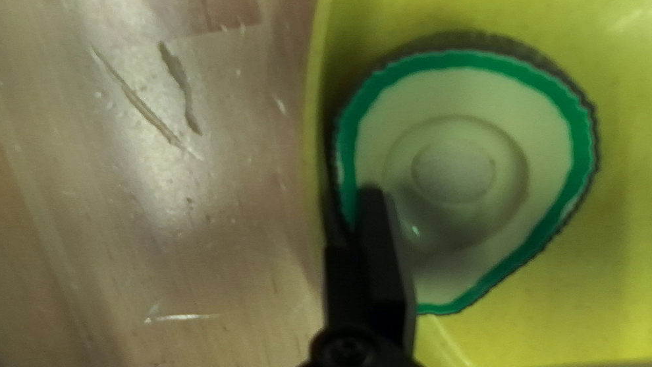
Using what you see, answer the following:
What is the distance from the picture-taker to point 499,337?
181 mm

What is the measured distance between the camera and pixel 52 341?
0.194 m

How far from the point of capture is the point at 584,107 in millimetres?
129

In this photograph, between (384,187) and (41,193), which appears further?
(41,193)

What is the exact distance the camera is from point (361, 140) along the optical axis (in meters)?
0.136

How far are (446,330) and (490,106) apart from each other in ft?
0.234

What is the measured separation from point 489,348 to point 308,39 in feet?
0.303

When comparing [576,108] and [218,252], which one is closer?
[576,108]

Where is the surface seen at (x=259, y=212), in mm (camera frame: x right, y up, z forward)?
(-17, -7, 173)

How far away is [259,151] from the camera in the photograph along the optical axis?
16.6 centimetres

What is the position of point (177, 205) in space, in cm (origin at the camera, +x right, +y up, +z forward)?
(-3.7, -0.6, 17.3)

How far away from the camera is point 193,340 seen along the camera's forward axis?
0.627 ft

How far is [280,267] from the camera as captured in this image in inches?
7.05

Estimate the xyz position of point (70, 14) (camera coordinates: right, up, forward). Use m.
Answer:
(-0.056, 0.037, 0.154)

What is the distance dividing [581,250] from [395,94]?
69 mm

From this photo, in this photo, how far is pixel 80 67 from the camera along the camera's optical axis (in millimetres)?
159

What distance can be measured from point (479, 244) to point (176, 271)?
80 mm

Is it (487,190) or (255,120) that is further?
(255,120)

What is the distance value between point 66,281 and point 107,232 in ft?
0.066

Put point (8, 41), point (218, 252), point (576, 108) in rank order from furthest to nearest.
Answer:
1. point (218, 252)
2. point (8, 41)
3. point (576, 108)

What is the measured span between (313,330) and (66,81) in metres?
0.089

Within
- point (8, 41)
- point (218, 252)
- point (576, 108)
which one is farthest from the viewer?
point (218, 252)

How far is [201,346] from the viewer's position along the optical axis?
192mm
